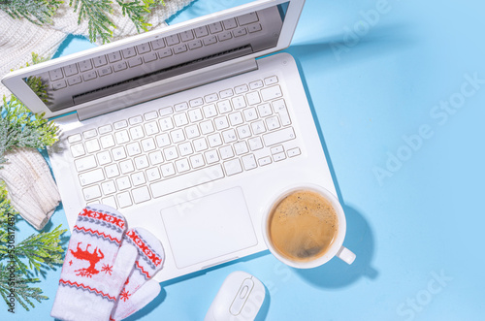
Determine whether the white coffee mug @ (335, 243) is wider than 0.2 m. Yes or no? No
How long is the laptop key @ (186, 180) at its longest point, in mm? 91 mm
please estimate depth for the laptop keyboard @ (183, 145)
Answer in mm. 797 mm
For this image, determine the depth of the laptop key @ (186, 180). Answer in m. 0.798 m
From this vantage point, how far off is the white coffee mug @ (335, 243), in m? 0.767 m
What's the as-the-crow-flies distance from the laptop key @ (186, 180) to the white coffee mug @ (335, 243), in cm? 19.6 cm
